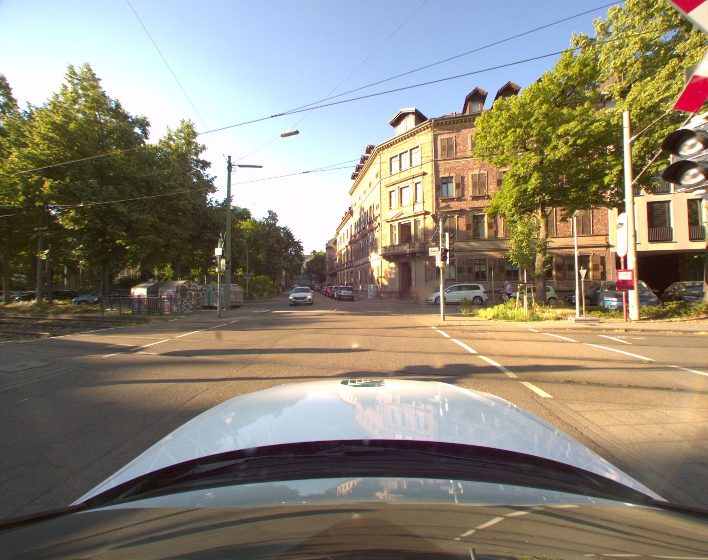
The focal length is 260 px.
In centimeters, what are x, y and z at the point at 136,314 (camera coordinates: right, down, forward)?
(-1188, 191, 1414)

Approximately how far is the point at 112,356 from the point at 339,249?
2055 inches

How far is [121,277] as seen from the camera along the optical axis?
40.3 meters

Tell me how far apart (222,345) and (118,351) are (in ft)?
7.47

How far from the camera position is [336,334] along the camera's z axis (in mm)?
8275

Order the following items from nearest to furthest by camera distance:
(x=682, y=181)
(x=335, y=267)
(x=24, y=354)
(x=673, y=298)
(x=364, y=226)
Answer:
(x=682, y=181) < (x=24, y=354) < (x=673, y=298) < (x=364, y=226) < (x=335, y=267)

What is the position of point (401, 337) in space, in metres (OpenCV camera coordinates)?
(1.22, 1.66, 7.62)

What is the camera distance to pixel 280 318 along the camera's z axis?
12640mm

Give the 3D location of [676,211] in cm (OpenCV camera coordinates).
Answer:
(2498, -519, 2087)

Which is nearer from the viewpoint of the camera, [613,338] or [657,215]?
[613,338]

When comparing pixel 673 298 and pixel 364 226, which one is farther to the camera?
pixel 364 226

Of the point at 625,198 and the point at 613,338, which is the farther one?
the point at 625,198

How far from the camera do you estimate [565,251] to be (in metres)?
22.5

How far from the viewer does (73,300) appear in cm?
2373

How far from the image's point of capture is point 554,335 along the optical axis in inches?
296

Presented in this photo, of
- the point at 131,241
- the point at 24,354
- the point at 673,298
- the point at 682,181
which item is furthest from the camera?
the point at 131,241

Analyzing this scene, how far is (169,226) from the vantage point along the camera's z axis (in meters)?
20.1

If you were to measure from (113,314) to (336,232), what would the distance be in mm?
42859

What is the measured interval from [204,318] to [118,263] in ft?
32.6

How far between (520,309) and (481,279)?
17226 millimetres

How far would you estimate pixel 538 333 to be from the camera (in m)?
7.93

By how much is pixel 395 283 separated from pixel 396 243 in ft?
13.4

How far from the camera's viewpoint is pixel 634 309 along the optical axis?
400 inches
